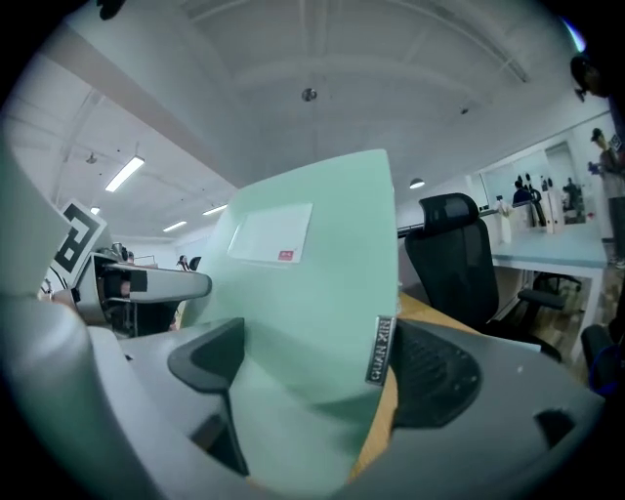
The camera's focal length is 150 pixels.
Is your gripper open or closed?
Partly open, around the green folder
What's the camera's distance to the spot at pixel (205, 211)?
around 4.473 m
Work out how far the folder located at (312, 273) is from the camera's viewpoint.
around 0.090 m
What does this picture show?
A fisheye view of a light green folder between the fingers of a gripper in a bright, office-like room.
What's the range from the camera to the spot at pixel (288, 248)?
around 0.103 m
is the camera less than 0.04 m away from the spot at pixel (356, 226)
Reply YES or NO.
NO
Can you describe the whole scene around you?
A pale green folder or binder with a white label and a tag on its edge stands between the black-padded fingers of a grey gripper. Behind it is a bright room with a white ceiling and lights, with a black mesh office chair and a light-topped table on the right. A few people are in the background, and a black-and-white marker board is on the left.
